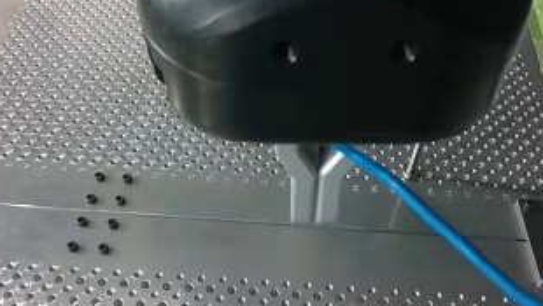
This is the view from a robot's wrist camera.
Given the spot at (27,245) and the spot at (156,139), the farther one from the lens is the spot at (156,139).
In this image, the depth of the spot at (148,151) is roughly 60.6 cm.
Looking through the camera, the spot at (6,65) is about 70.9 cm away.
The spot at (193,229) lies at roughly 53.1 cm from the camera.
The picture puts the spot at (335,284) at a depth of 49.1 cm.
